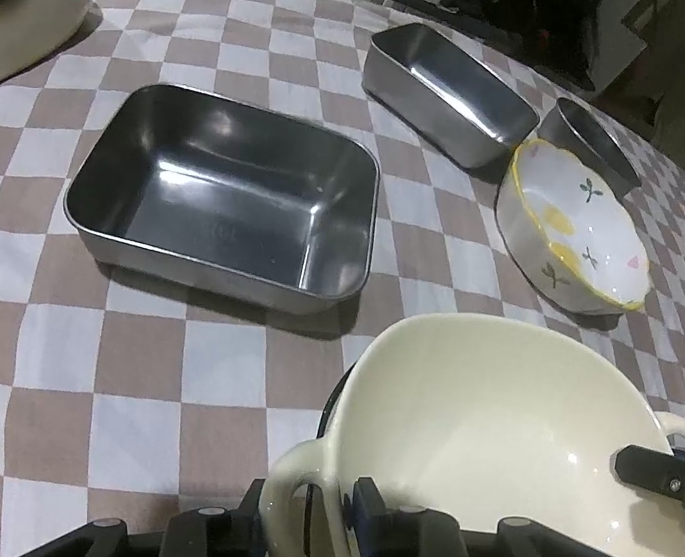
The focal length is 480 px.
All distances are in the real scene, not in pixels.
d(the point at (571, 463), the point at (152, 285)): 22.4 centimetres
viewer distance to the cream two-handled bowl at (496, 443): 21.0 centimetres
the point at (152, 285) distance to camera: 21.6 centimetres
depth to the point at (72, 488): 15.7 centimetres
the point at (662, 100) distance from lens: 238.5 centimetres
